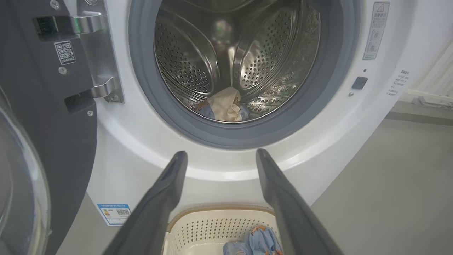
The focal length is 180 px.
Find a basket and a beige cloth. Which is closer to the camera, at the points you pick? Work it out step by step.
Basket: pixel (203, 227), depth: about 42.8 cm
Beige cloth: pixel (224, 100), depth: about 48.0 cm
Comparison: 42.8 < 48.0
Closer: basket
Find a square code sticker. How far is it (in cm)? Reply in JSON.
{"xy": [63, 47], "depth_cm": 15.9}
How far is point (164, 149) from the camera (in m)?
0.32
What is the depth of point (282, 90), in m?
0.59
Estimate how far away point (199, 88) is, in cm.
67.1
